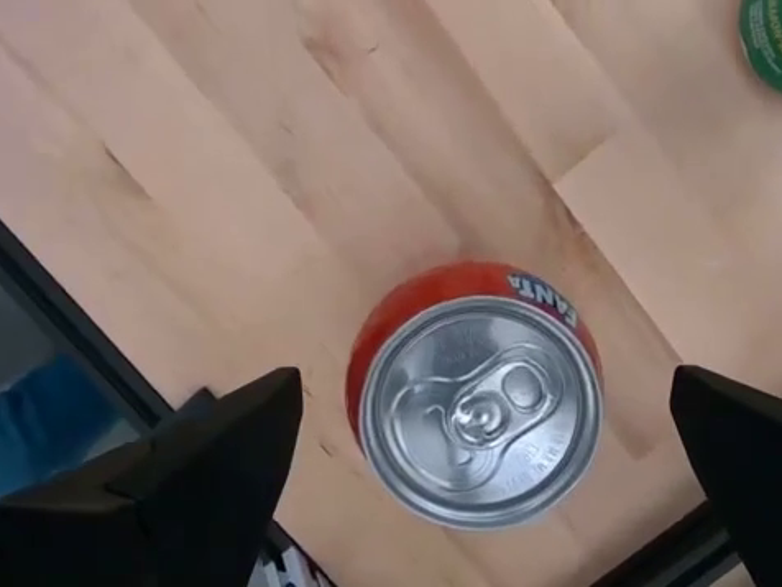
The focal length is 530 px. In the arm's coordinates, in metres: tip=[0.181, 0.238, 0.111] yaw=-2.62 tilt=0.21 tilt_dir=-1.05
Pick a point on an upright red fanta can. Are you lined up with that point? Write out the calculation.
Upright red fanta can: at (477, 398)
Where the gripper would land: (490, 376)
Gap right in the image ≈ -0.002 m
Gap up in the image ≈ -0.004 m
Image right, in the arm's axes = (cos(yaw), sin(yaw)) = (cos(-2.62), sin(-2.62)) = (-0.867, -0.498)
Image up, in the arm's axes = (-sin(yaw), cos(yaw)) = (0.498, -0.867)
Move = gap right · image right + gap up · image up = -0.002 · (-0.867, -0.498) + (-0.004) · (0.498, -0.867) = (0.000, 0.004) m
New position = tip + move = (0.181, 0.238) + (0.000, 0.004) = (0.181, 0.242) m
Distance to move = √(0.000² + 0.004²) = 0.004 m
Lined up (within 0.02 m)? 0.004 < 0.02, so yes
